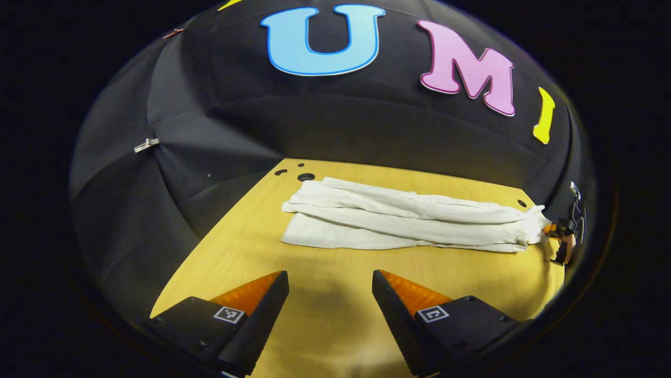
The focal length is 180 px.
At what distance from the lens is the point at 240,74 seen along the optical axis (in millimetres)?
346

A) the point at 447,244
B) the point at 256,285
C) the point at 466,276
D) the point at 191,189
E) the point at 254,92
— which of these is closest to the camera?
the point at 256,285

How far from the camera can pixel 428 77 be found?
29.9 centimetres

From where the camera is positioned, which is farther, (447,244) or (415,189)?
(415,189)

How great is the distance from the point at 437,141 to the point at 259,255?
552 mm

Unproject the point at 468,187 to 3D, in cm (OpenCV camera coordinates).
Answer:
(44.8, -1.2, 46.7)

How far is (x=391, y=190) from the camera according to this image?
1.452 ft

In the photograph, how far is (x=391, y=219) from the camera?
35.0 centimetres

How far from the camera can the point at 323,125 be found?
1.577ft

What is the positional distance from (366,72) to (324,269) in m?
0.480

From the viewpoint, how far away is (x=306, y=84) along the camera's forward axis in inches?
14.82

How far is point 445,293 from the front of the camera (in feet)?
0.621

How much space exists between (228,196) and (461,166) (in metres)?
0.882

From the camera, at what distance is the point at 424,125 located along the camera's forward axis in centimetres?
41.2

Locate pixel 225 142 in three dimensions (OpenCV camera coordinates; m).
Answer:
(-0.392, -0.195, 0.521)

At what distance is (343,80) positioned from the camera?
35.8 cm

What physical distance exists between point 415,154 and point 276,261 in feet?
1.627

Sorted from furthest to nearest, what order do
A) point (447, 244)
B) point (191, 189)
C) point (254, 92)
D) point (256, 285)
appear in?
1. point (191, 189)
2. point (254, 92)
3. point (447, 244)
4. point (256, 285)

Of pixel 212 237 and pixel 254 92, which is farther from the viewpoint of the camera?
pixel 254 92

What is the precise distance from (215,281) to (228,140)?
527 mm

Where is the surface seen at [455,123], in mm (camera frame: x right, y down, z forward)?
(339, -215, 378)

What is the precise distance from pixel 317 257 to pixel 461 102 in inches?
21.51
